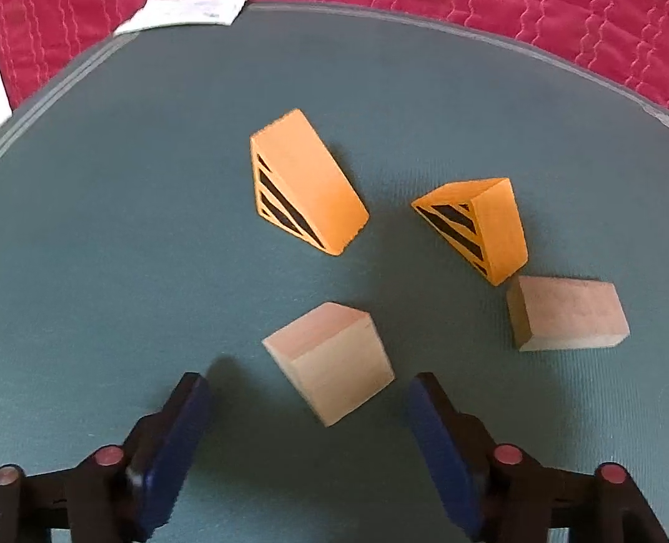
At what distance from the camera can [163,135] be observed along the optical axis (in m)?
0.208

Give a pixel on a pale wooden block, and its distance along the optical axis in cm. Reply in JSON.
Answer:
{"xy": [328, 362], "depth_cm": 11.3}

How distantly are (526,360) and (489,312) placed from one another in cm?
2.6

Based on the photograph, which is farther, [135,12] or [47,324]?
[135,12]

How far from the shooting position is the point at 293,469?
0.110 meters

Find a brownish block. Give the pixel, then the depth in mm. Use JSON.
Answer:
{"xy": [568, 313], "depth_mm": 137}

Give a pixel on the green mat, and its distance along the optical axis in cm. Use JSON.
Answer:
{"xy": [59, 276], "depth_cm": 14.4}

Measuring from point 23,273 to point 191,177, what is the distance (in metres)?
0.101

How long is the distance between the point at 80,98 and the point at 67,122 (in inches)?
1.49

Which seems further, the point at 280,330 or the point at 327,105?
the point at 327,105

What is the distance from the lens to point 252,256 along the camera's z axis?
0.159 metres

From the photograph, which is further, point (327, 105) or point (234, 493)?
point (327, 105)

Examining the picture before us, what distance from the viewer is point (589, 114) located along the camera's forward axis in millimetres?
289

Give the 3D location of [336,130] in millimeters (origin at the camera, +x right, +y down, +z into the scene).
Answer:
(2, -83, 218)

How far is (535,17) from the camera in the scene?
1.255ft

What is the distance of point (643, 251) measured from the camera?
0.186 metres

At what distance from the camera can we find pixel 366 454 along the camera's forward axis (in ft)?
0.378

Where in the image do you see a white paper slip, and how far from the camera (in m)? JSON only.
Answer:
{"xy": [190, 10], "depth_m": 0.351}

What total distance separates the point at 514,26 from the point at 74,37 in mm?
672

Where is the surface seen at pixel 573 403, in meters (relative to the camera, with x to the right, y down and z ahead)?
(0.098, 0.053, 0.129)

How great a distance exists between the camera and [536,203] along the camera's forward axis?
19.8 cm
